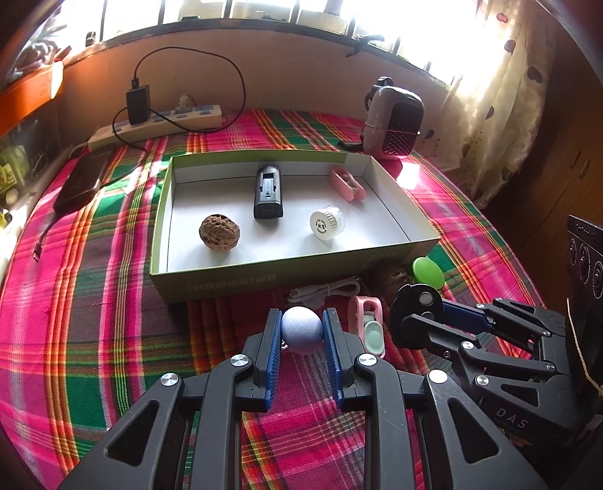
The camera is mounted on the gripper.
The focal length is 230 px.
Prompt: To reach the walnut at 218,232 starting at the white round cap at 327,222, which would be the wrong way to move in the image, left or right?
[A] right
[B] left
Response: A

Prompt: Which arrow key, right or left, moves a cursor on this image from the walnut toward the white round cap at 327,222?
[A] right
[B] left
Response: A

